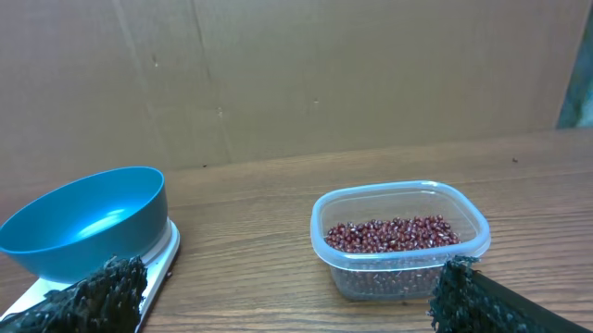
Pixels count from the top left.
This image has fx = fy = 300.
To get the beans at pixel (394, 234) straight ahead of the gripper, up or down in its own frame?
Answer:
It's down in the gripper's frame.
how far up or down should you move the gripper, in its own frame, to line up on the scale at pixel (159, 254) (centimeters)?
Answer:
Go 18.0 centimeters down.
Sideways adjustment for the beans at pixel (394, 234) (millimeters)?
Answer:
Probably 103 millimeters to the right.
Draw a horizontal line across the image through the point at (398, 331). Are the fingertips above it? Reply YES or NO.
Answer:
YES.
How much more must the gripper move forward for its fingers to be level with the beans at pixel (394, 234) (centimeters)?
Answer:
Approx. 18.4 centimeters.
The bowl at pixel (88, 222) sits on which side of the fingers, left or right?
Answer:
That's left.
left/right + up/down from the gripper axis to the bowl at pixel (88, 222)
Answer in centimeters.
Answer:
Move 27.9 centimeters to the left and 16.6 centimeters down.
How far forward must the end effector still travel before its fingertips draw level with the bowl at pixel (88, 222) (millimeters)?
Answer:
260 millimeters forward.
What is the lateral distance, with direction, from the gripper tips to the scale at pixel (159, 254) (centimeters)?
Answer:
Estimate: 16.5 centimeters to the left.
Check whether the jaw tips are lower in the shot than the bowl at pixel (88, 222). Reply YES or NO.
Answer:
YES.
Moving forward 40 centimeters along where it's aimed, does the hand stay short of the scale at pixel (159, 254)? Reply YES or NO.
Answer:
NO
